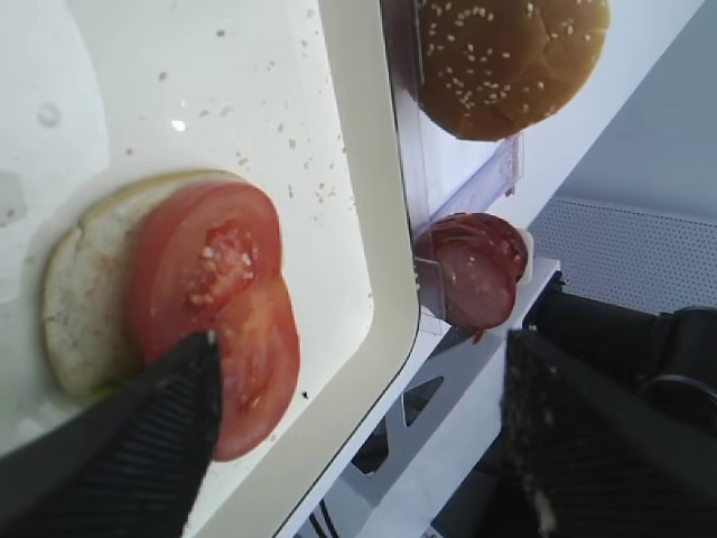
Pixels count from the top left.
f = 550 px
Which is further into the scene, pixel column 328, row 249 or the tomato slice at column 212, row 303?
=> It would be pixel column 328, row 249.
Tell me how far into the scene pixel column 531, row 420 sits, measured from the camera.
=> The depth is 105 mm.
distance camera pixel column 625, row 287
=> Close to 1679 mm.
